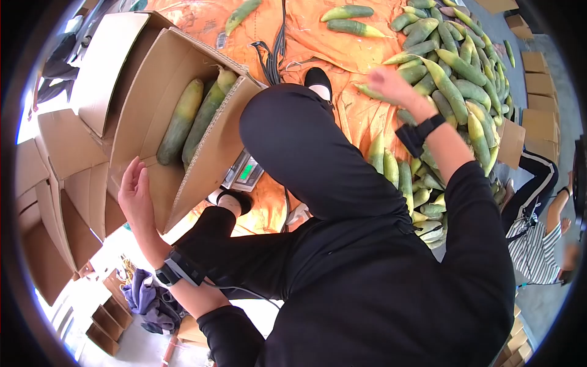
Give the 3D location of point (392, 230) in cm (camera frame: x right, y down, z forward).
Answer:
(16.7, 8.8, 31.5)

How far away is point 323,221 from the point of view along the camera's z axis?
1.158 ft

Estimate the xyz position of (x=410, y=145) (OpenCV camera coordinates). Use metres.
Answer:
(0.211, -0.074, 0.322)

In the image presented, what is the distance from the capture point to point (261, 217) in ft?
2.362

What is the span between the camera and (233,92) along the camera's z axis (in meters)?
0.211

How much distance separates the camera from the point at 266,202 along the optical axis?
2.282 feet

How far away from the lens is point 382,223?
318mm

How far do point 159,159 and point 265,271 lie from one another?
0.394 meters

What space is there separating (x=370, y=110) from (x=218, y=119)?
557 millimetres

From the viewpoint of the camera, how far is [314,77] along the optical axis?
545mm

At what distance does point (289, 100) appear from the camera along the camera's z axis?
21.5 centimetres

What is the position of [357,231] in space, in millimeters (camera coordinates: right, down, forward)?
(93, 83, 306)

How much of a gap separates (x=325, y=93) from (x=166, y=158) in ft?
1.669

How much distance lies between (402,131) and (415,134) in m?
0.027

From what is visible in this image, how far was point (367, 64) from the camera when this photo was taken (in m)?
0.560

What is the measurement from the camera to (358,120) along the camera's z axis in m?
0.621
